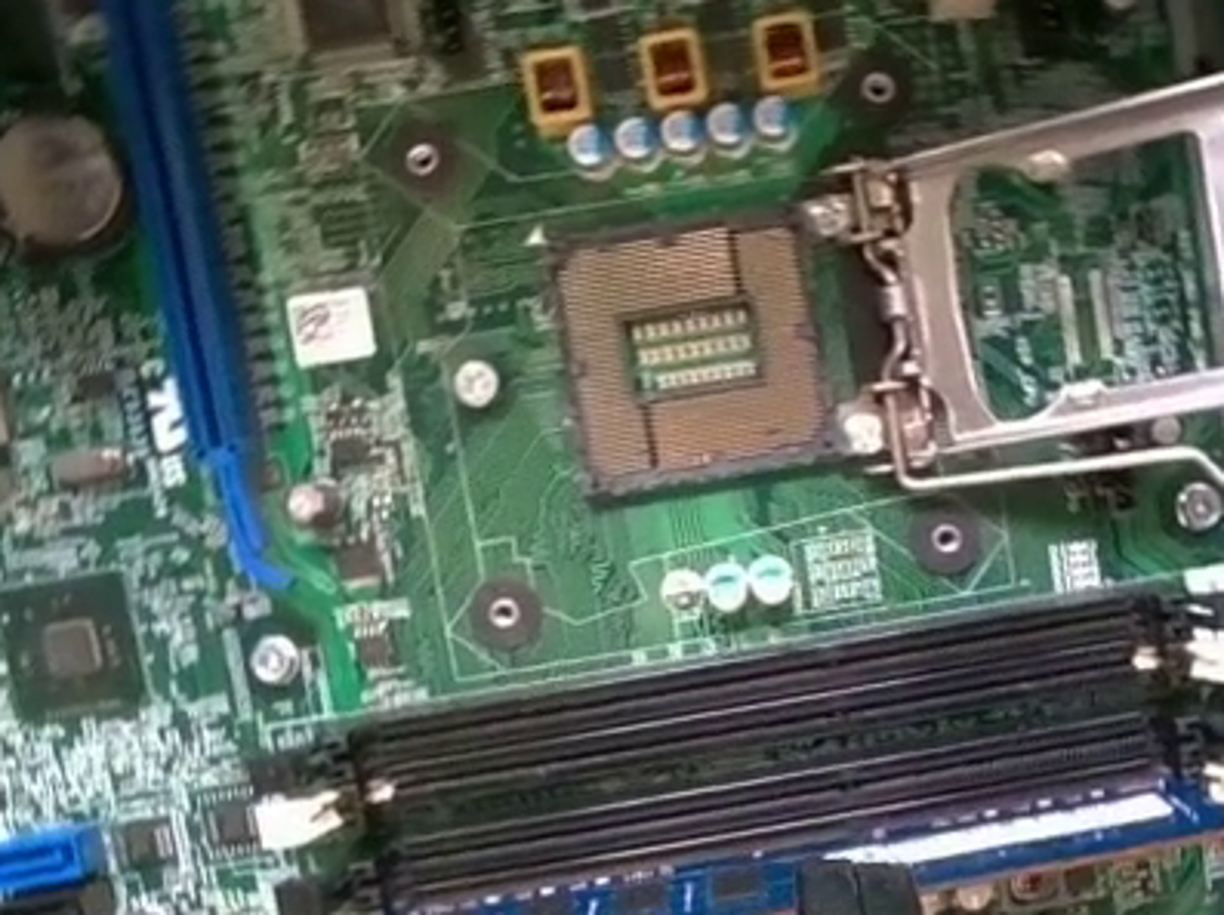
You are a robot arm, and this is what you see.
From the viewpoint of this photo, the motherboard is 20 centimetres away.
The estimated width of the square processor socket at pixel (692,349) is 4 centimetres.
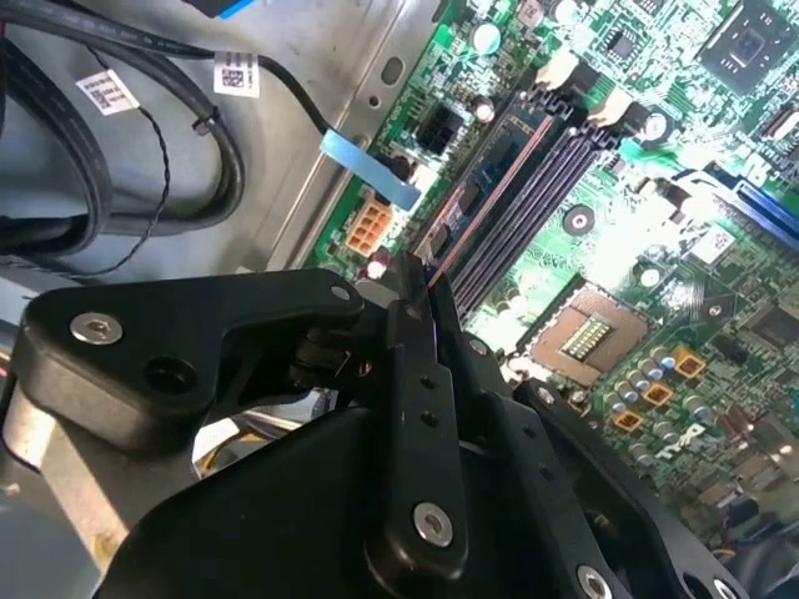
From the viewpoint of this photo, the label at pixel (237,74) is 15 centimetres away.
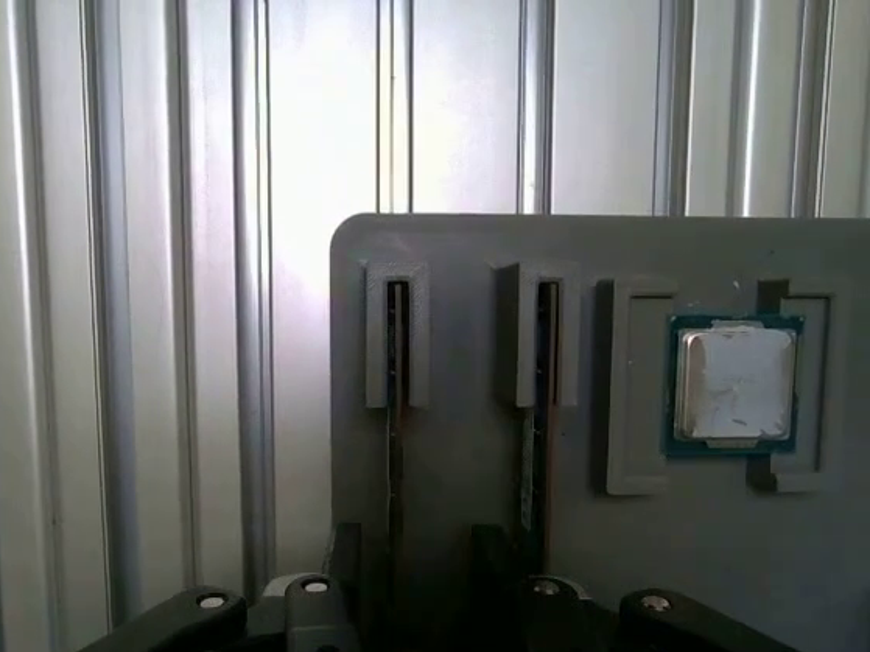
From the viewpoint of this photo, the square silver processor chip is 16 centimetres away.
